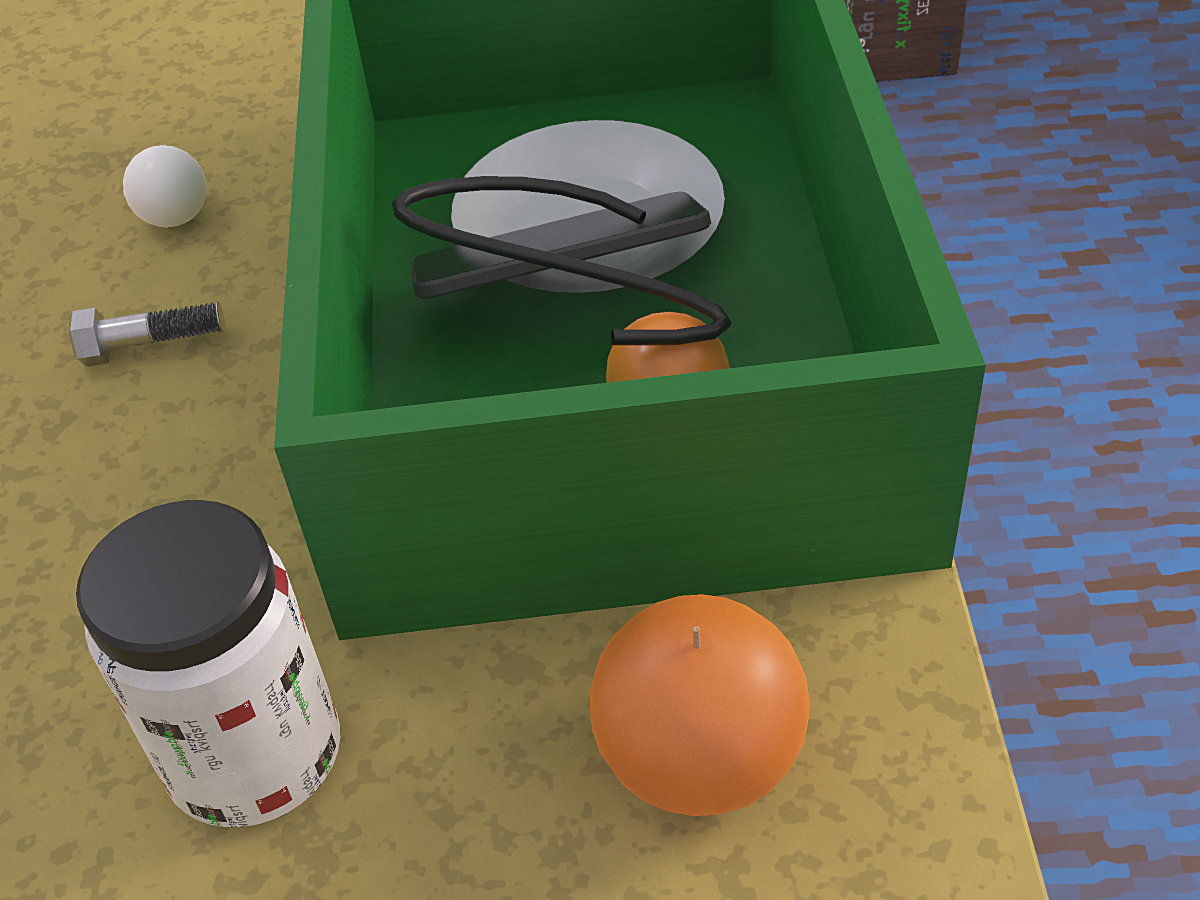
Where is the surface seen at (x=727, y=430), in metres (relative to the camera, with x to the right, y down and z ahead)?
(0.047, -0.007, 0.560)

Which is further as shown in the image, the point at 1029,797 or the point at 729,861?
the point at 1029,797

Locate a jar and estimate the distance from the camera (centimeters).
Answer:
(210,661), 50.2 centimeters

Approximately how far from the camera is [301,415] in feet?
1.818

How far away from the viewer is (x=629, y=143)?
0.824 meters

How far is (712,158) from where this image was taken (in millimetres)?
833

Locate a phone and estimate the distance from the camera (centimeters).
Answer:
[560,241], 71.5 centimeters

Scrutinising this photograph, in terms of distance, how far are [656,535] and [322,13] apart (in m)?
0.327

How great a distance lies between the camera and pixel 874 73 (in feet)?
6.971

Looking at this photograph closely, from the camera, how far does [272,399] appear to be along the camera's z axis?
732 millimetres

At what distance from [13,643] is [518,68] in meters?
0.424

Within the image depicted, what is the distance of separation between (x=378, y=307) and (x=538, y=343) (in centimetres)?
8.9

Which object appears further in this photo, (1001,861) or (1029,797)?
(1029,797)

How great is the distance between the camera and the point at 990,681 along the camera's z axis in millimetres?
1458

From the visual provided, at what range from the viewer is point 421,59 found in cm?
85.1

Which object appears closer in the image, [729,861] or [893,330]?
[729,861]

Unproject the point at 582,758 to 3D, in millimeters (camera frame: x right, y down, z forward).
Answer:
(-7, 120, 586)

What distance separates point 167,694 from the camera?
50.3 centimetres

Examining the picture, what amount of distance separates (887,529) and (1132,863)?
85.8 cm
